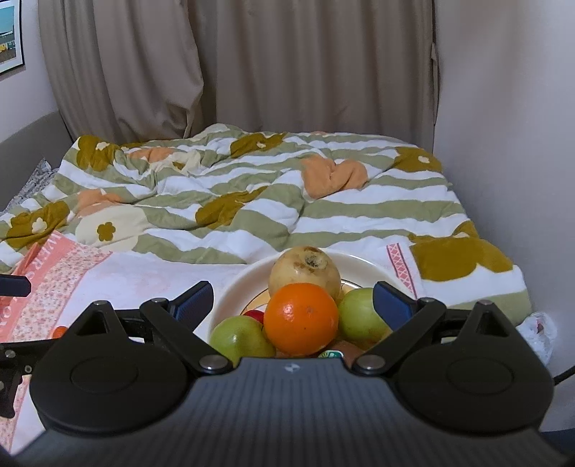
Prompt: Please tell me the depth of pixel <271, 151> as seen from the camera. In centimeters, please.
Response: 101.6

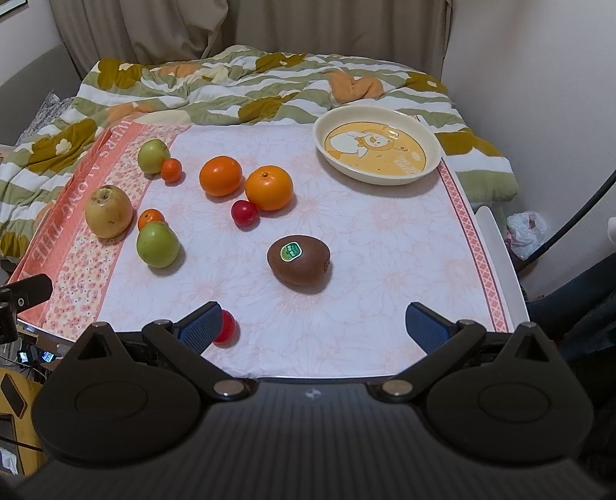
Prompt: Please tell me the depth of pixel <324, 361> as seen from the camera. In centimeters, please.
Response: 24.8

